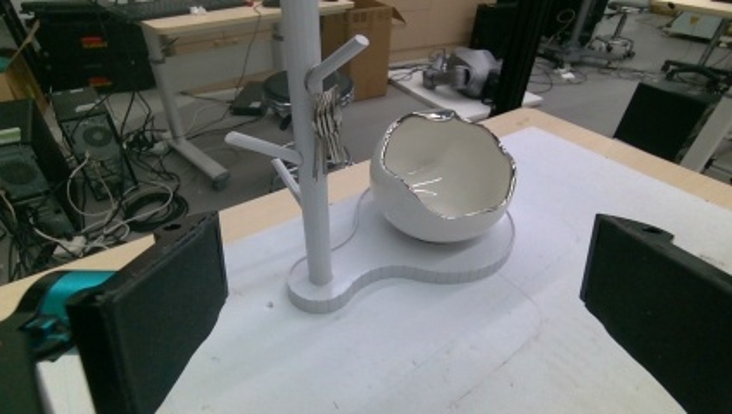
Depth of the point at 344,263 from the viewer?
34.1 cm.
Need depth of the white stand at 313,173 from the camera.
25.2 cm.
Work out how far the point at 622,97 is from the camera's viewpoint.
260.7 cm.
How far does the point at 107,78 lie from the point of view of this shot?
227.3 cm.
